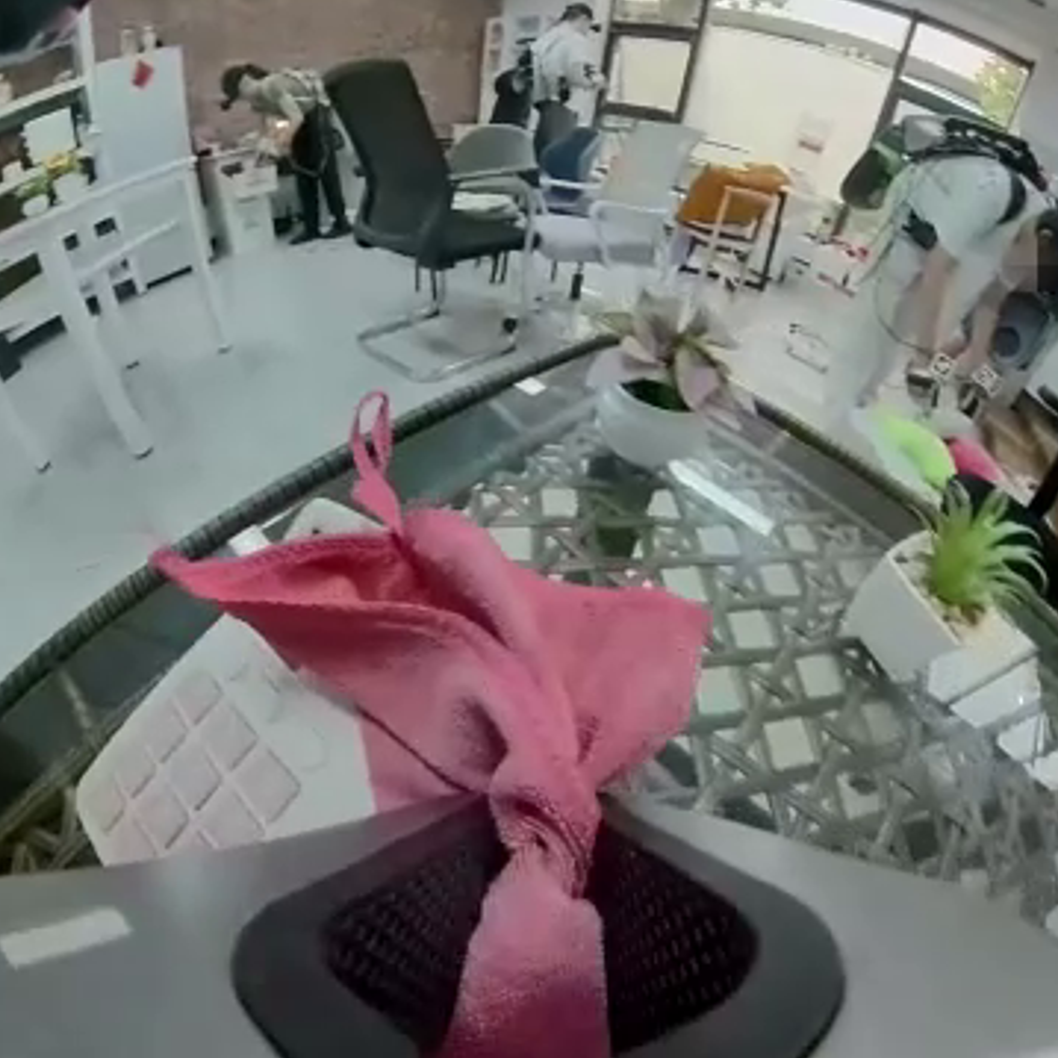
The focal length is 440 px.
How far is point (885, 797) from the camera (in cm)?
16.1
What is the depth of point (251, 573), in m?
0.115
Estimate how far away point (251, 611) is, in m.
0.114
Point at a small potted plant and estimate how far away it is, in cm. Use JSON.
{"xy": [670, 369], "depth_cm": 19.2}
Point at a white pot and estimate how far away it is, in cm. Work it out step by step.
Pixel: (643, 434)
Opposite edges: (599, 413), (699, 450)
Apparent span = sqrt((699 - 599)^2 + (450 - 413)^2) = 107 px
Actual span: about 5.8 cm
Distance = focal length * actual span / apparent span = 440 * 5.8 / 107 = 23.9 cm
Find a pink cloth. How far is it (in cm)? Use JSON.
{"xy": [526, 691], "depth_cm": 10.6}
